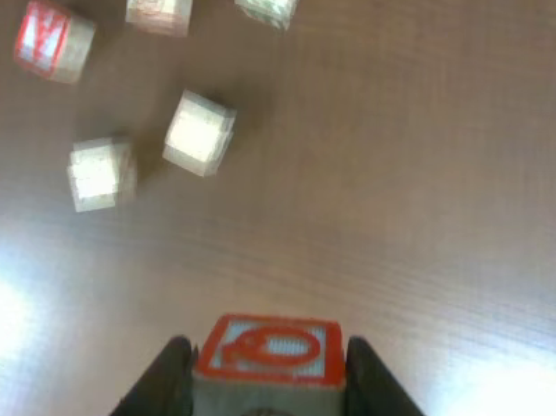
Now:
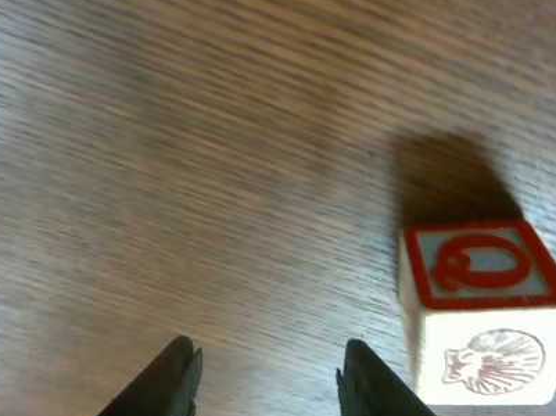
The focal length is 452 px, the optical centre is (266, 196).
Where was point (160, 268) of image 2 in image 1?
out of view
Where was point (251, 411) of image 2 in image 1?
out of view
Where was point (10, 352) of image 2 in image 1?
out of view
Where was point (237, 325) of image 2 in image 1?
out of view
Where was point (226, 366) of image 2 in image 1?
out of view
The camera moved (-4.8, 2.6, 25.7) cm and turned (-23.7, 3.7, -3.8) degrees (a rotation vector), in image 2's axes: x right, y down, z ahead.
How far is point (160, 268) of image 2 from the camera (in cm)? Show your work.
Same point in image 1: out of view, so can't triangulate
Estimated depth: about 13.0 cm
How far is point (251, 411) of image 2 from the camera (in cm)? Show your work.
Same point in image 1: out of view, so can't triangulate
Estimated depth: about 16.1 cm
